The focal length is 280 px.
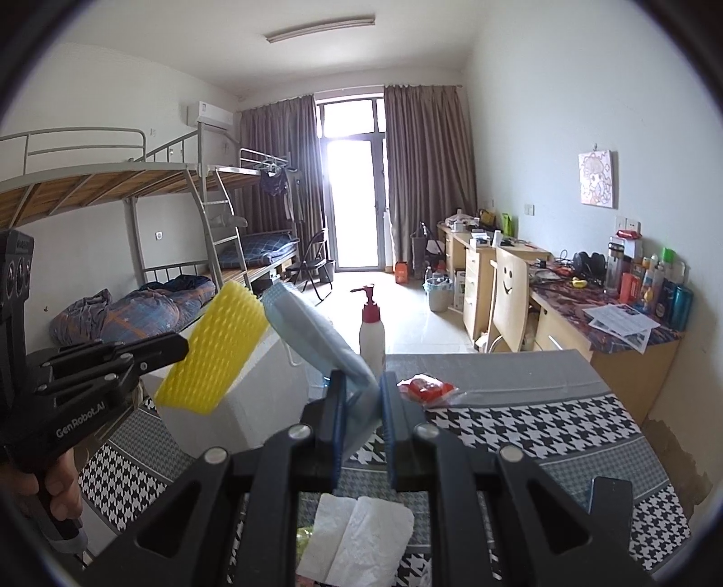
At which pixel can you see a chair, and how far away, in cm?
(511, 298), 107.9 cm

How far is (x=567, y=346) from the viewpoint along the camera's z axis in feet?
2.160

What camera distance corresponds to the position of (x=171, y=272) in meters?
2.255

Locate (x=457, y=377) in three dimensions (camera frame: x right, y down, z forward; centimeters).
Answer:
(17.7, 13.0, 48.4)

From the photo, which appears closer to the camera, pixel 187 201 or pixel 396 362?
pixel 396 362

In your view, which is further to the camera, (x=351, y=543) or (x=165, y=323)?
(x=165, y=323)

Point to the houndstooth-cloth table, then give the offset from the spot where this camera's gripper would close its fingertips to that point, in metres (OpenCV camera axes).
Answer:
[520,420], offset (0.246, 0.140, 0.226)

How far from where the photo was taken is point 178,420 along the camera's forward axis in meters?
0.271

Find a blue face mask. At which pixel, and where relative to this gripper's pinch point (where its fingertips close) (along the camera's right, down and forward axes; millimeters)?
(312, 332), offset (-25, -25, 0)

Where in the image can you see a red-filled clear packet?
[427, 389]

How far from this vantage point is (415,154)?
323.7 cm

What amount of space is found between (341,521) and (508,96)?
2912 mm

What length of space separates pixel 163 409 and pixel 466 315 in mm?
2137

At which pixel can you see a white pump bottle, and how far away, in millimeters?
(372, 330), 384 millimeters

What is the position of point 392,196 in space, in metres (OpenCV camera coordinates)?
(0.415, -1.492, 3.505)

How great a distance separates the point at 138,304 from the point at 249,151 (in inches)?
76.62

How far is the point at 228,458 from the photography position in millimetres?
60

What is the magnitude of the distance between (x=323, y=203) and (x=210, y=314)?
3.762m

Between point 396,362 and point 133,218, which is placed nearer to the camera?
point 396,362

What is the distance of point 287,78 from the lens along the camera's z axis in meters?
2.858

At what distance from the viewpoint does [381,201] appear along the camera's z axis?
145.24 inches

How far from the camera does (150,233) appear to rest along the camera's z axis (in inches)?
82.85
